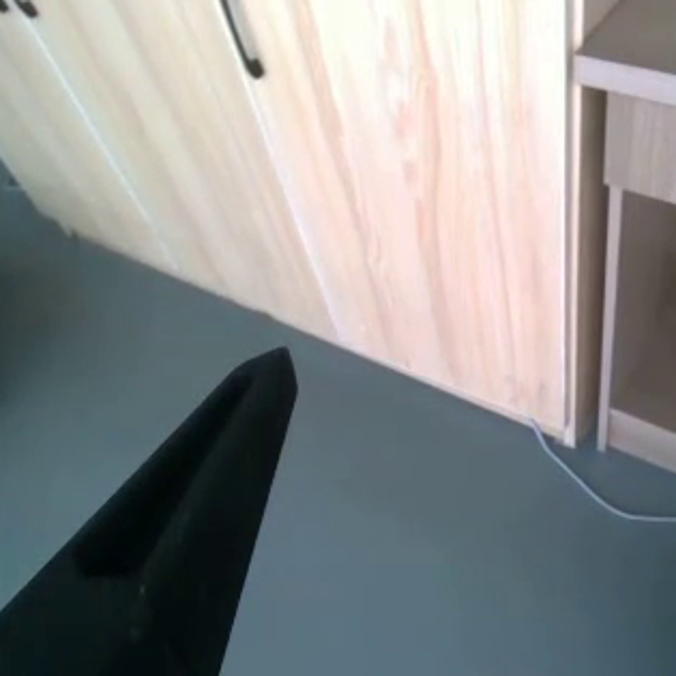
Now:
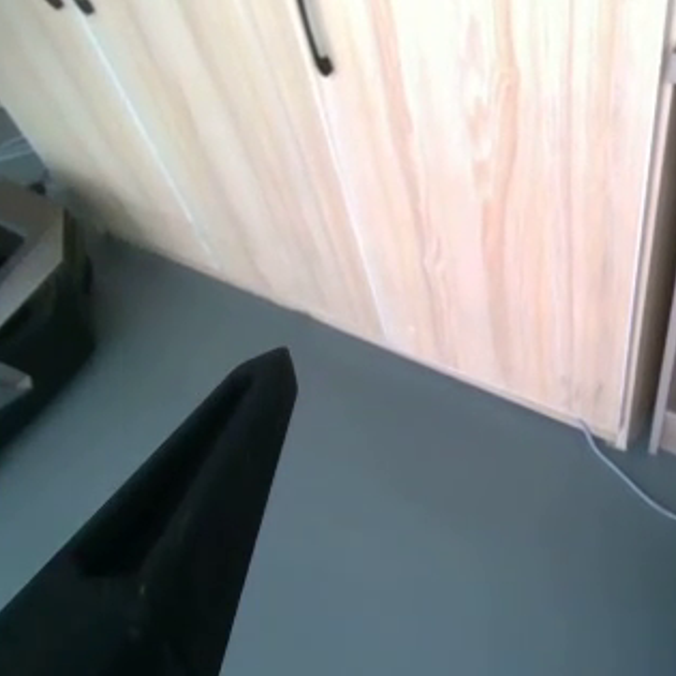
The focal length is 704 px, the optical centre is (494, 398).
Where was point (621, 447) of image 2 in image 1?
[570, 445]
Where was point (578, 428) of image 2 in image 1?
[528, 425]
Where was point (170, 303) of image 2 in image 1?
[133, 304]
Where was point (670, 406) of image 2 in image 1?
[613, 404]
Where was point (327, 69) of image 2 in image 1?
[258, 72]
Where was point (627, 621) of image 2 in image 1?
[568, 615]
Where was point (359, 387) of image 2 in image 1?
[315, 386]
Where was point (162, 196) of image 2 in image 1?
[118, 198]
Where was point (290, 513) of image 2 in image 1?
hidden
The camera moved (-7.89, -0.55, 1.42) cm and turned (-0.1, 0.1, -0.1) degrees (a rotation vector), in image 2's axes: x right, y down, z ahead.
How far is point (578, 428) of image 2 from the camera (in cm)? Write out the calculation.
Same point in image 1: (528, 425)
Lens distortion: small
Without the rotation = (528, 425) rotated by (0.1, -0.1, 0.1) degrees = (527, 424)
Shift in x = 527 - 578 = -51 px
Pixels from centre = 527 - 494 = 33 px
Depth = (focal length * move right - pixels from centre * move ahead) / shift = (704 * (-7.89) - 33 * 1.42) / (-51) = (-5554.56 - 46.86) / (-51) = -5601.42 / (-51) = 109.8 cm
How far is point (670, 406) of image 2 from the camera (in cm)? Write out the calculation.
Same point in image 1: (613, 404)
Lens distortion: small
Without the rotation = (613, 404) rotated by (0.1, -0.1, 0.1) degrees = (612, 403)
Shift in x = 612 - 670 = -58 px
Pixels from centre = 612 - 494 = 118 px
Depth = (focal length * move right - pixels from centre * move ahead) / shift = (704 * (-7.89) - 118 * 1.42) / (-58) = (-5554.56 - 167.56) / (-58) = -5722.12 / (-58) = 98.7 cm
